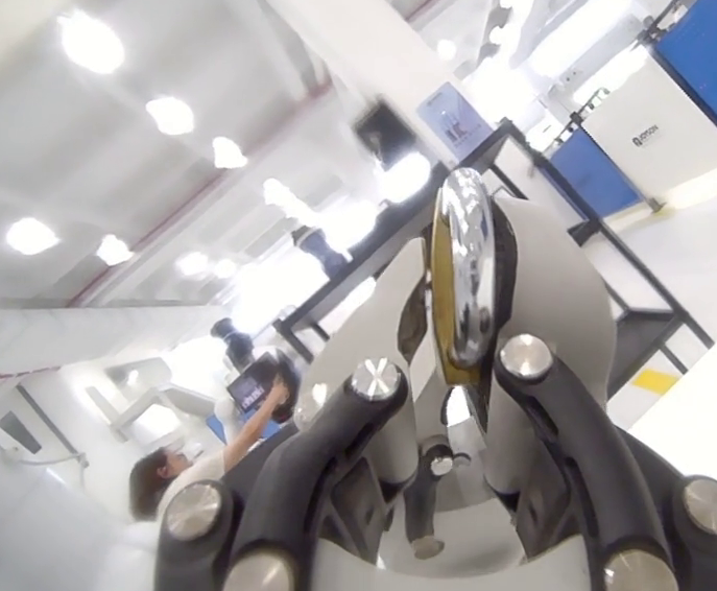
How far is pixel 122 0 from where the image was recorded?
2756 millimetres

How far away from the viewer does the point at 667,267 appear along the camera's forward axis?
9.417 ft

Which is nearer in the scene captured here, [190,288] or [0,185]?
[0,185]

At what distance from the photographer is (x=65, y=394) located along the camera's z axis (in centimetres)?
540.0

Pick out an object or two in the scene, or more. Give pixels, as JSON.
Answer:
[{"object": "lock", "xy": [460, 307]}]

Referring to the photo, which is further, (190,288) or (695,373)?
(190,288)

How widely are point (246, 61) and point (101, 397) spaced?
12.005ft

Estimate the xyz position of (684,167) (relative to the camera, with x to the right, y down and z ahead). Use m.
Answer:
(2.295, -0.901, 3.137)

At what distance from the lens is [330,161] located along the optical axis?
535.8cm

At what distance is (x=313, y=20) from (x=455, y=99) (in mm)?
802

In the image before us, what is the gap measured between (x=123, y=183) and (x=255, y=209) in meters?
1.56

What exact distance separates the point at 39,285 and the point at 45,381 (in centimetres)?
120.0

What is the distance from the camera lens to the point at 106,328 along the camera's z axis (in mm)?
5326

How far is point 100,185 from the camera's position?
4.02 meters

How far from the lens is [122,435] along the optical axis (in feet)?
17.84

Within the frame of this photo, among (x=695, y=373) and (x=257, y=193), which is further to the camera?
(x=257, y=193)

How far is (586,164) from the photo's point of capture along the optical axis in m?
3.96

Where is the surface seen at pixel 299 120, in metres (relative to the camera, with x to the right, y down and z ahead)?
(-0.542, -1.580, 4.637)
